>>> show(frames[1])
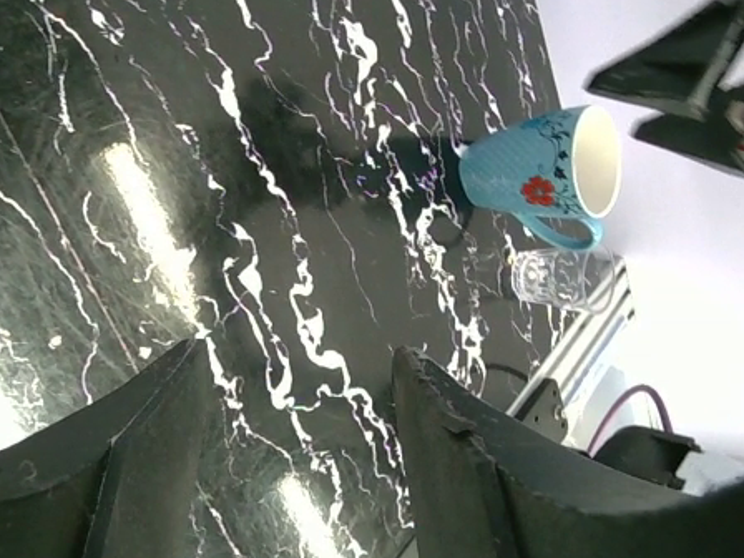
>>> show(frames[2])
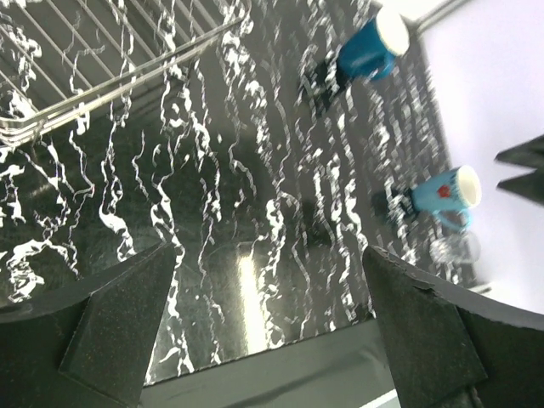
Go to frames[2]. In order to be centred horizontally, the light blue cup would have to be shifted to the left.
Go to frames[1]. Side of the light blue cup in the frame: right.
